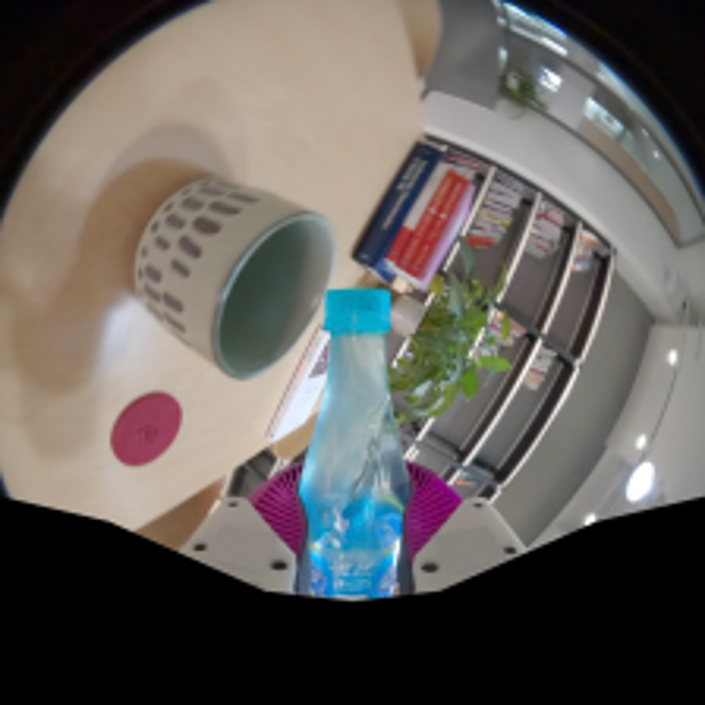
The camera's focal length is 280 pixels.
Range to pixel (325, 341)?
=> about 476mm
What's the range from the camera to pixel (549, 483)?
=> about 1833mm
How far apart are pixel (549, 483) and pixel (549, 429) in real space, point to point?
=> about 588mm
Give the depth of pixel (549, 429) relative to the camera.
=> about 1824mm
From the camera, how far is pixel (196, 152)?
=> about 110mm
Distance of pixel (155, 193) from the lens?
=> about 104mm
